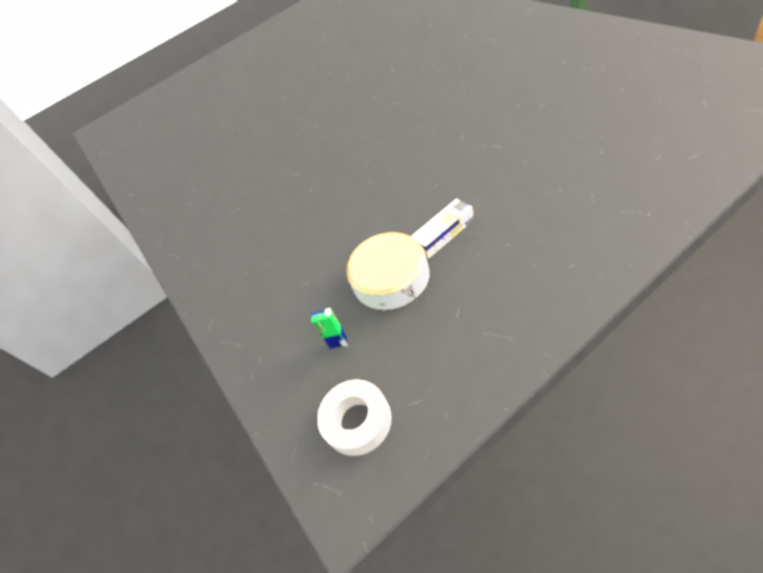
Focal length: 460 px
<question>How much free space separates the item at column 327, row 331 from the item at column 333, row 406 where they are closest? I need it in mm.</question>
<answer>~51 millimeters</answer>
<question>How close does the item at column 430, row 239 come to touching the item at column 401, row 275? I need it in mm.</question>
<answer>~5 millimeters</answer>
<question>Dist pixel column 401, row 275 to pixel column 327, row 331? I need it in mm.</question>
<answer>~93 millimeters</answer>
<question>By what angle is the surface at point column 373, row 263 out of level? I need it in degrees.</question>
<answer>~0°</answer>
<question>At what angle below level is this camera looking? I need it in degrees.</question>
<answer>~49°</answer>
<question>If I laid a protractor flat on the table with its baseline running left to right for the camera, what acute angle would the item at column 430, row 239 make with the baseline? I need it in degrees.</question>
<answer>~40°</answer>
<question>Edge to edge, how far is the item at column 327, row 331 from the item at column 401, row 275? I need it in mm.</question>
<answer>~40 millimeters</answer>
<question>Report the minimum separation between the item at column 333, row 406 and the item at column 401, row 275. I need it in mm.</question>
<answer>~88 millimeters</answer>
